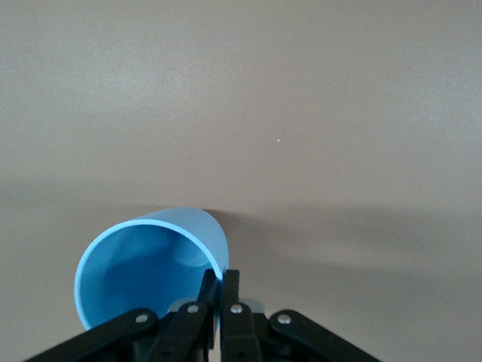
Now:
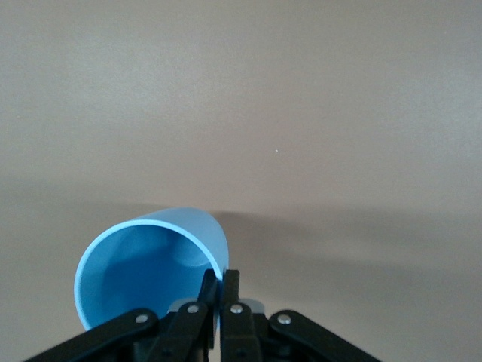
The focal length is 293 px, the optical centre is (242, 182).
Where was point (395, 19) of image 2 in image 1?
out of view
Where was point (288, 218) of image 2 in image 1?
[293, 220]
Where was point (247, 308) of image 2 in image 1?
on the gripper
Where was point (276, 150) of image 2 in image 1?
[280, 147]
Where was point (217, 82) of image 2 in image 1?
[217, 76]
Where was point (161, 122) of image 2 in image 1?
[158, 119]
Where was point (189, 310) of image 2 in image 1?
on the gripper
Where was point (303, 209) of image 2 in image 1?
[309, 210]
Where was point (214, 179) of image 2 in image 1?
[214, 179]
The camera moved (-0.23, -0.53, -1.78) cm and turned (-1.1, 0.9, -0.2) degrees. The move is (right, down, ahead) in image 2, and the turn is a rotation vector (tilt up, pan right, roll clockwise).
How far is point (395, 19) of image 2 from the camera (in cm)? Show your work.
Same point in image 1: out of view, so can't triangulate
Depth by eye ≈ 26.1 cm
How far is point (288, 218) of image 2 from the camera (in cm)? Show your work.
Same point in image 1: (293, 220)
Lens distortion: small
Corrected for the turn = (293, 220) rotated by (1.1, -0.9, 0.2) degrees = (288, 214)
Shift in y = 214 - 218 = -4 px, too small to triangulate
Depth by eye ≈ 29.1 cm
